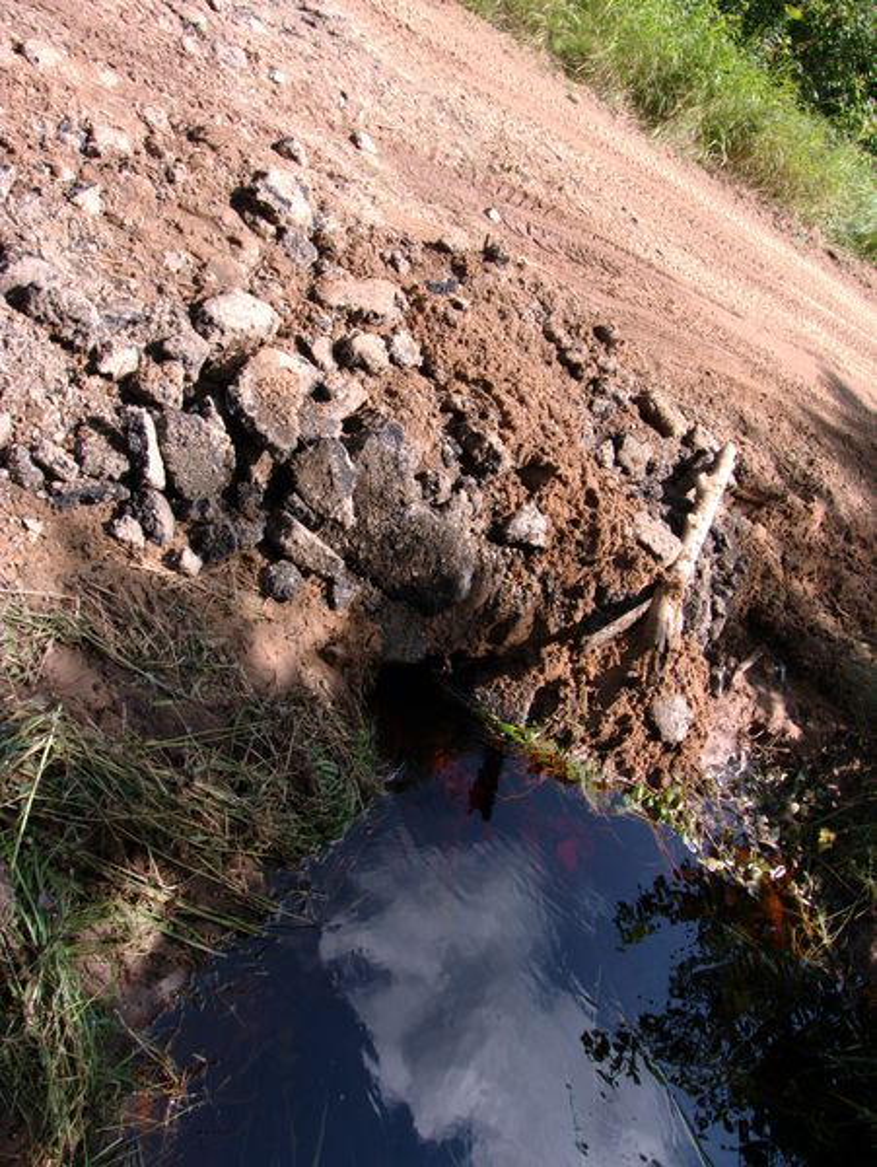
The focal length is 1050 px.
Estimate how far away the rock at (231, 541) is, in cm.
326.6
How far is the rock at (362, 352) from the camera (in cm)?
369.6
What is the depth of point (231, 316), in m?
3.479
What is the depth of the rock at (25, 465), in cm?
301.2
